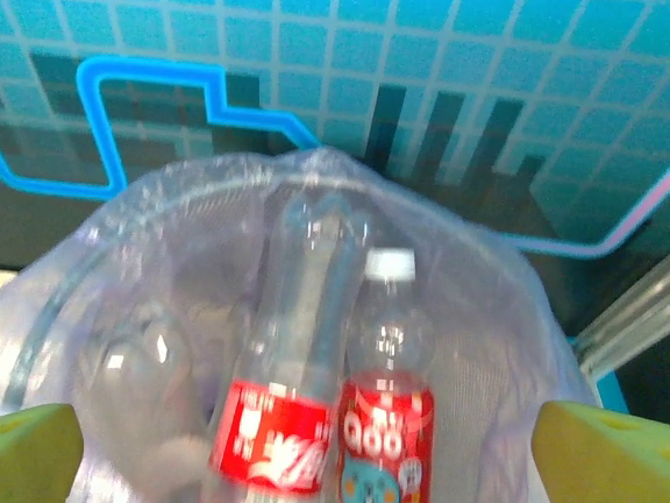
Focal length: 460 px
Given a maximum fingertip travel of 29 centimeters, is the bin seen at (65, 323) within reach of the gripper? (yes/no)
yes
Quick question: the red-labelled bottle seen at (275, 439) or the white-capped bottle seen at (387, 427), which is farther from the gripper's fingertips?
the white-capped bottle
